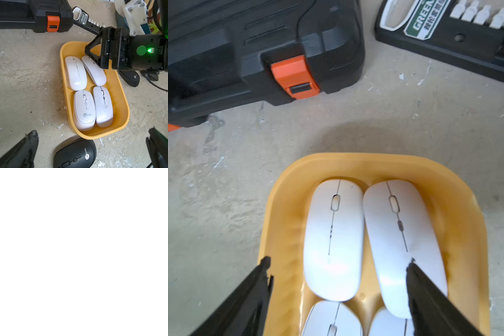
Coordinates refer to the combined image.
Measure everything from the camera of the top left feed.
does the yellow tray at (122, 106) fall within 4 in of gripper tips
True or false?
False

